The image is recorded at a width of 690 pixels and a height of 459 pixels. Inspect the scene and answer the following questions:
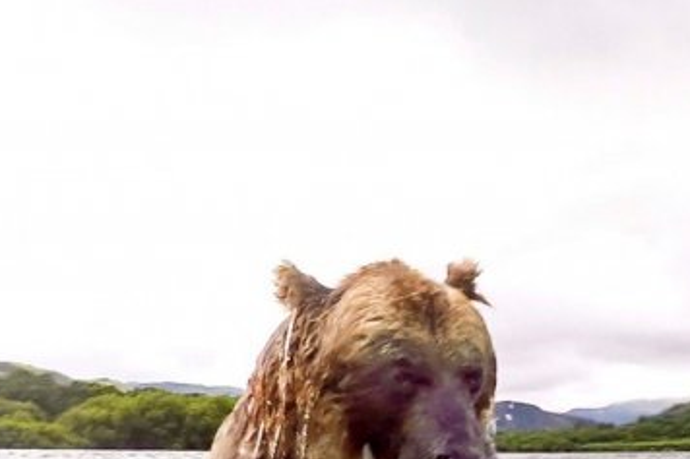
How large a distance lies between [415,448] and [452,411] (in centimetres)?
38

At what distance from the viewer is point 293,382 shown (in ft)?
28.2

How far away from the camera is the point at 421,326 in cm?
813

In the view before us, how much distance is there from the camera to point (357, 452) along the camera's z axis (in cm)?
804

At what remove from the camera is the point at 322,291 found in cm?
901

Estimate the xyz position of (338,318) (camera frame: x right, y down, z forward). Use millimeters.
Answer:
(-49, 727, 8400)

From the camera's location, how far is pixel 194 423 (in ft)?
233

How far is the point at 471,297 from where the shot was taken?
884 centimetres

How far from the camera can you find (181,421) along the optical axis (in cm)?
7384

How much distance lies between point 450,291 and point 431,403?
4.14 feet

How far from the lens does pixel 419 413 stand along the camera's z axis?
7.61m

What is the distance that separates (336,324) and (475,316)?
1138 mm

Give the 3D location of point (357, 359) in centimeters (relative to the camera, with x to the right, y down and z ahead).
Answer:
(10, 101, 802)

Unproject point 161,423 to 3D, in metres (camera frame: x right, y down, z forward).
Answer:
(-13.01, 13.97, 75.19)

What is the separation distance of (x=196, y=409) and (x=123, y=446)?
11.1m

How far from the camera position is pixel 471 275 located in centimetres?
887
